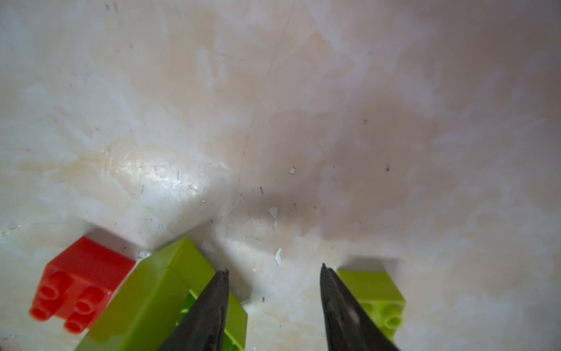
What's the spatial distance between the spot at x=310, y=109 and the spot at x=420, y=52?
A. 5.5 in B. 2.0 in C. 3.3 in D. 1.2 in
B
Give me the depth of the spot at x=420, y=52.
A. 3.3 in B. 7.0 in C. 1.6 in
A
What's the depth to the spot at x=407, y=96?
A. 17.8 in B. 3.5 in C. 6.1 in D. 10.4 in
B
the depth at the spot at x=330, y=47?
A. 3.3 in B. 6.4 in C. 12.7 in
A
